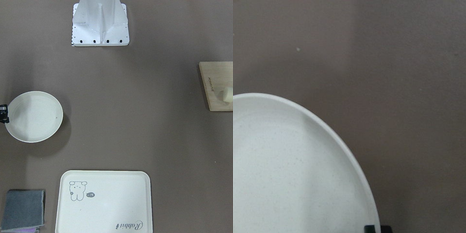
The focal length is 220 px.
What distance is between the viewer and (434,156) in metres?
0.201

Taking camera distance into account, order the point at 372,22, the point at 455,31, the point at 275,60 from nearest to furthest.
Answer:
the point at 455,31, the point at 372,22, the point at 275,60

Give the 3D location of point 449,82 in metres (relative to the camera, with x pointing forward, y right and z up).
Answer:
(0.189, 0.086, 0.029)

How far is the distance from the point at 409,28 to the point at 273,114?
0.140 m

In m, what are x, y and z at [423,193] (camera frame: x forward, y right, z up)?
(0.208, 0.069, -0.073)

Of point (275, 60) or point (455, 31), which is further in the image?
point (275, 60)

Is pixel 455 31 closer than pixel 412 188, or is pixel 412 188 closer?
pixel 455 31

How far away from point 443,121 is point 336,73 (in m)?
0.109

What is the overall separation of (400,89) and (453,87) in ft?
0.147

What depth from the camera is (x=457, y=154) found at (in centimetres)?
19.4

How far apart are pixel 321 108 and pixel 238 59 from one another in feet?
0.367

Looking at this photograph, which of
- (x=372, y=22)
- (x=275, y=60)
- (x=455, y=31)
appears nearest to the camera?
(x=455, y=31)

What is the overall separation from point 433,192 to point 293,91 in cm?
16.9

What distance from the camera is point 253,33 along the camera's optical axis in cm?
24.3

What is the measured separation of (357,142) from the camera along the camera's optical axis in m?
0.221

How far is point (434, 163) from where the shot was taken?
0.660 feet

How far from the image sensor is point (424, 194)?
0.208 m

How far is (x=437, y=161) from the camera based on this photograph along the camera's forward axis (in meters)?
0.200

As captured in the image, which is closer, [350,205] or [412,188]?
[350,205]

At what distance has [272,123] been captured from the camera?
201 millimetres

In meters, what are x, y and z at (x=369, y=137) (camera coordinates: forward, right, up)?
(0.217, 0.020, -0.020)

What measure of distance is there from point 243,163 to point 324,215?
9.0cm

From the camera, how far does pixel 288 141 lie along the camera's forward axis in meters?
0.200
